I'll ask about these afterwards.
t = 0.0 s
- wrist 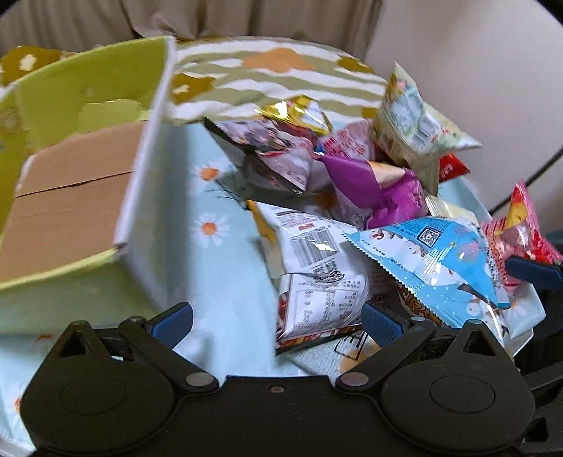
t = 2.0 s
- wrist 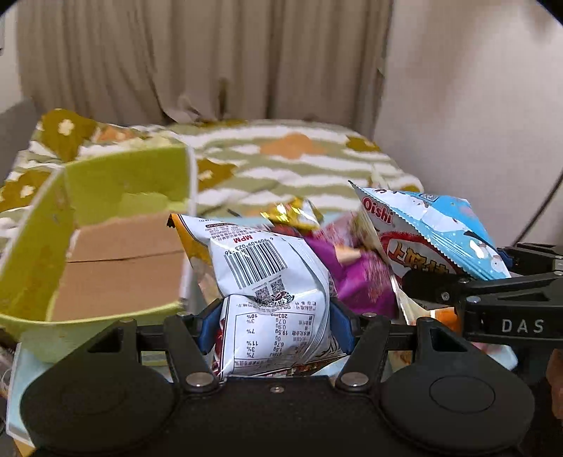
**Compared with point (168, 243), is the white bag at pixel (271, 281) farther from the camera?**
No.

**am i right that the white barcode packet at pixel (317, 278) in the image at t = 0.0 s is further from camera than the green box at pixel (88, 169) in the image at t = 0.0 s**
No.

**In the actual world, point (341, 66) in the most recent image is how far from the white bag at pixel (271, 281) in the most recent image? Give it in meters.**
1.396 metres.

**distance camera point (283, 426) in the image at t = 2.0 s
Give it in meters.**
0.045 metres.

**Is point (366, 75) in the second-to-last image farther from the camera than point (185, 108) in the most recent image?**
No.

